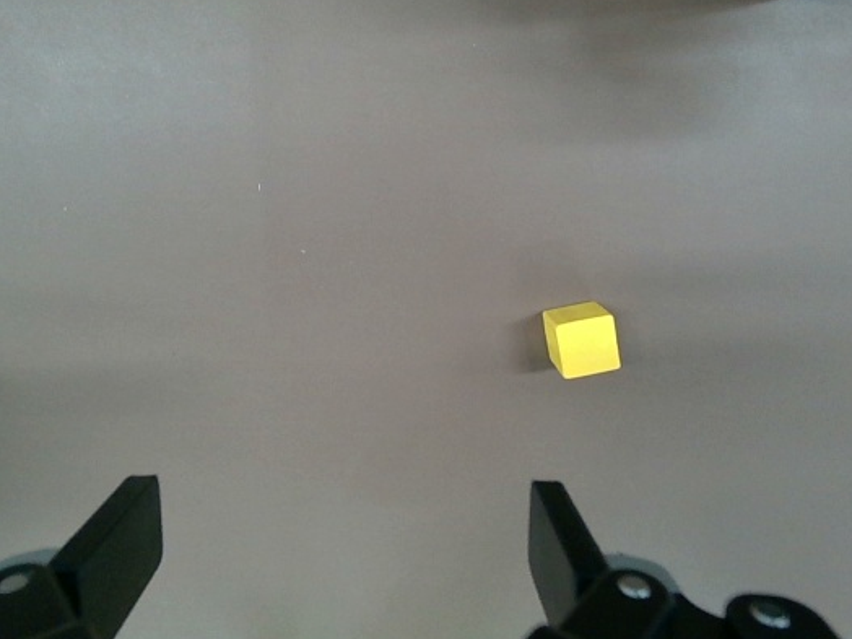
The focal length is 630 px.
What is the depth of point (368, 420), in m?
0.593
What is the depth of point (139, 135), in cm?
54.3
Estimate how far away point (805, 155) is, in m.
0.541
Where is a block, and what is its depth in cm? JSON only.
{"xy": [581, 330], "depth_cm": 52.8}
